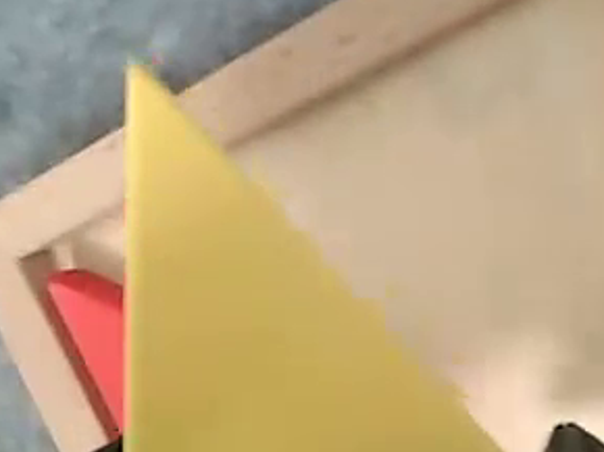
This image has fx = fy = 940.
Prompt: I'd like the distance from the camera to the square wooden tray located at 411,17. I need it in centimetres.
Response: The depth is 12.7 cm.

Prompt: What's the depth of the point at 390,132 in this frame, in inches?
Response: About 5.4 in from the camera.

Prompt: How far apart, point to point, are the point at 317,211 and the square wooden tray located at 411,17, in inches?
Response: They're about 1.3 in apart.

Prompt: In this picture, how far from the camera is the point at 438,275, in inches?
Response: 5.4 in.

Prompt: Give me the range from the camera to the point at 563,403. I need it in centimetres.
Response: 13.3 cm or so.

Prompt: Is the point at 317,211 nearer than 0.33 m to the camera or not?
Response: yes

